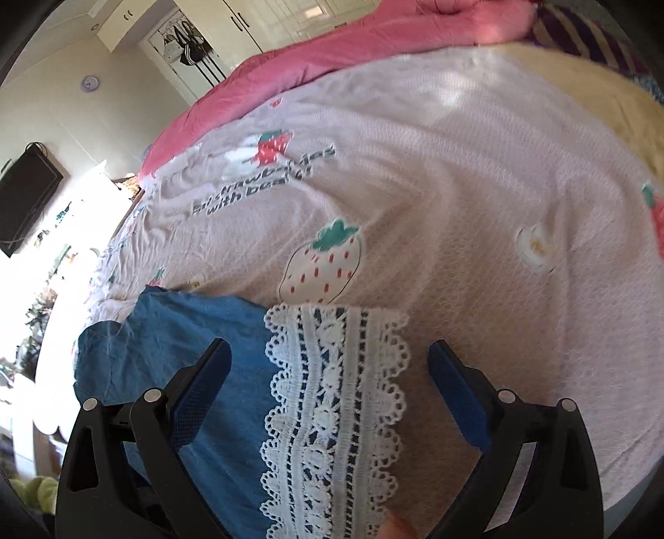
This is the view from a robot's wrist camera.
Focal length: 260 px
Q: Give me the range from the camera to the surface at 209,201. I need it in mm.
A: 355 mm
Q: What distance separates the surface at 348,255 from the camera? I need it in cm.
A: 16.2 cm
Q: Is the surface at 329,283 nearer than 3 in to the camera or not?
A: no
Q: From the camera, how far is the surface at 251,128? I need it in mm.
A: 452 mm
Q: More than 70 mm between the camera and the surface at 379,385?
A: yes
